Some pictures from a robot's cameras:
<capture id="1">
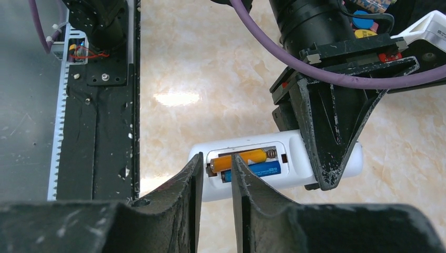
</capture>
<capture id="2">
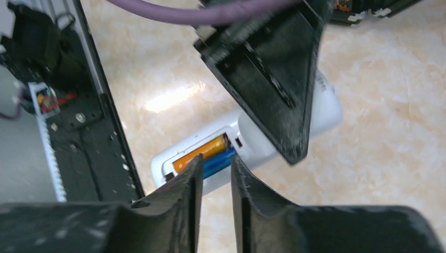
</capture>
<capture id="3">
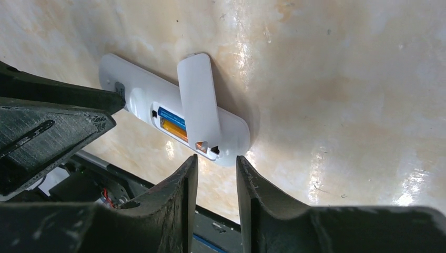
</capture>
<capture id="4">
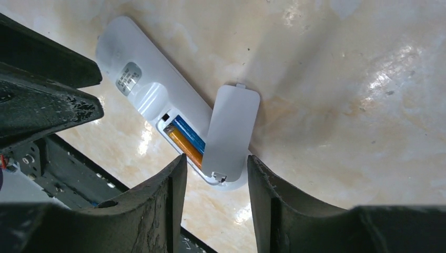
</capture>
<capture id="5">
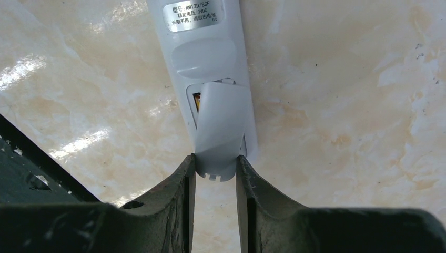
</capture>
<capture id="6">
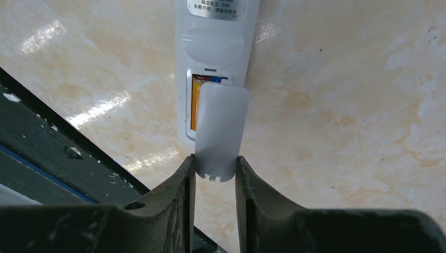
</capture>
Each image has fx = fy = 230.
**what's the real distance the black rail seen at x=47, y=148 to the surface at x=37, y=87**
6.8 cm.

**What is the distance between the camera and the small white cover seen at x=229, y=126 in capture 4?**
14.4 cm.

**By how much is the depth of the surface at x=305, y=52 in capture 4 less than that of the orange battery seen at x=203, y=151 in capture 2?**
3.4 cm.

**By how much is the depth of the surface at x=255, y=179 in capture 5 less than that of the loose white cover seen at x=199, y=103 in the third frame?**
4.7 cm.

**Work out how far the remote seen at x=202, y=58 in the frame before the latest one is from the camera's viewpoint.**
11.4 cm.

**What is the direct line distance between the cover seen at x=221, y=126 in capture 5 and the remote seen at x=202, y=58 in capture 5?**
3.8 cm.

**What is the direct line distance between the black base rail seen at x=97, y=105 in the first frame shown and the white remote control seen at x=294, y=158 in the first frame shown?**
36.7 cm.

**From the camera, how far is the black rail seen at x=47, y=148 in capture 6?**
20.7 cm.

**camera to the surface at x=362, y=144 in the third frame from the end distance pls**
13.3 cm.

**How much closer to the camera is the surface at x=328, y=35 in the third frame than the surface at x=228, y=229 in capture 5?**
13.0 cm.

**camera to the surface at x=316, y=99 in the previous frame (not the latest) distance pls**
15.7 cm.

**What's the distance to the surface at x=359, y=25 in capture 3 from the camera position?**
9.6 cm.

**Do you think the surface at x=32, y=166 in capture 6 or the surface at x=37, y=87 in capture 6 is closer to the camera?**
The surface at x=37, y=87 in capture 6.

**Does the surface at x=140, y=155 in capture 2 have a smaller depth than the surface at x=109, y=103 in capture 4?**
No.

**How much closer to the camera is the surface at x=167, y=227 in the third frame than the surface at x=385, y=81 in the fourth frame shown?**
4.7 cm.

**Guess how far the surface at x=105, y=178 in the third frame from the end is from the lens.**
26.3 cm.

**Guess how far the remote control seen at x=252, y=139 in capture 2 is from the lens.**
15.1 cm.

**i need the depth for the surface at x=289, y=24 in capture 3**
11.0 cm.

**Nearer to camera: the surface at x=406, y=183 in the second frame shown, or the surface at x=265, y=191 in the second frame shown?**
The surface at x=265, y=191 in the second frame shown.

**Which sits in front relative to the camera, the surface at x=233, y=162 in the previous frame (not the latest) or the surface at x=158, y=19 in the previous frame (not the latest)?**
The surface at x=158, y=19 in the previous frame (not the latest).

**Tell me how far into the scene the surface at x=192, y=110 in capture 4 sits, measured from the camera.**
15.1 cm.

